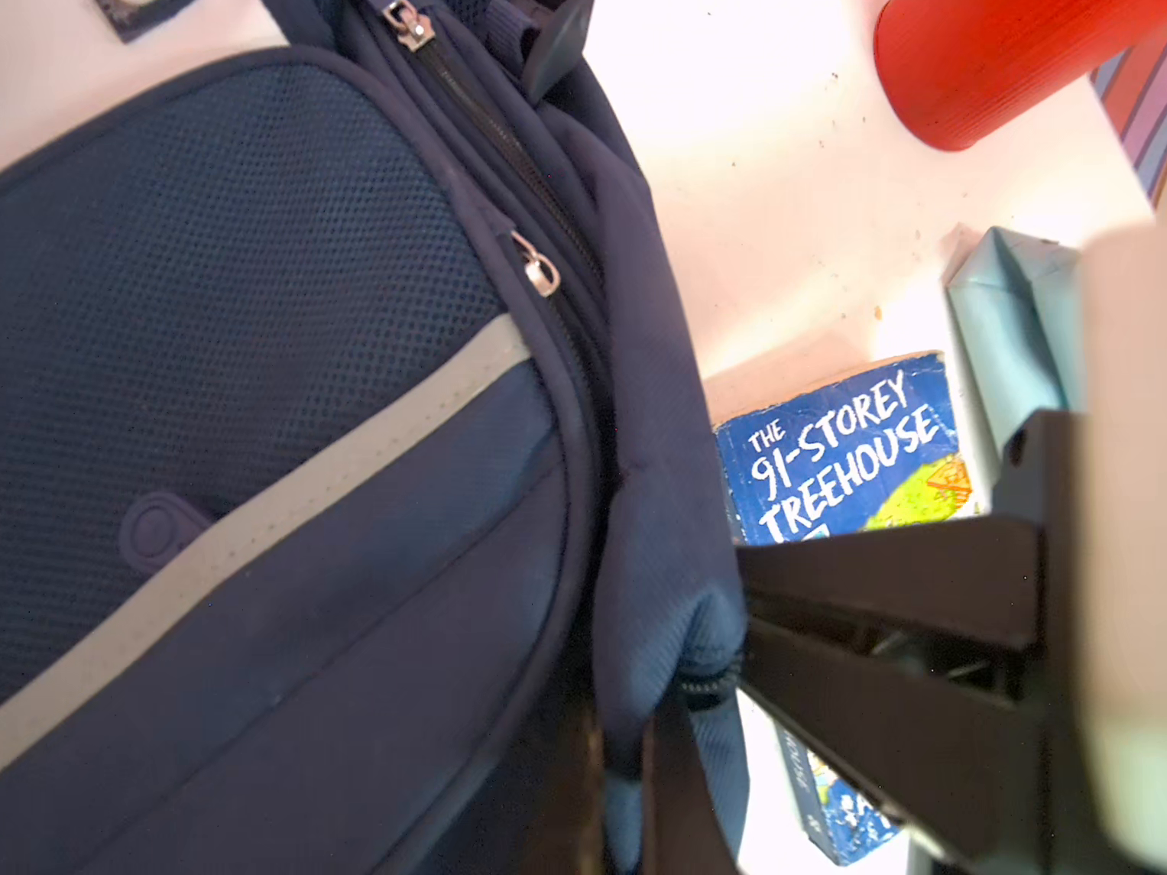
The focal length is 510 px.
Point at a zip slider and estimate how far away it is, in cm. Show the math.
Pixel: (544, 277)
Edge pixels: (511, 232), (555, 291)
Span in pixels = √((555 - 511)² + (291 - 232)²) = 74 px
True span ≈ 1.6 cm
Depth = focal length · true span / span in pixels = 510 · 1.6 / 74 = 11.0 cm
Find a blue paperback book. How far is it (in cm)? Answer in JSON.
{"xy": [840, 462], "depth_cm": 24.5}
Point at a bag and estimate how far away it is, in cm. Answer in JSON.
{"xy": [295, 500], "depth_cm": 9.8}
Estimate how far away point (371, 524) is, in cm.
9.6
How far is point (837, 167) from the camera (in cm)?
30.7
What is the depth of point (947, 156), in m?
0.341
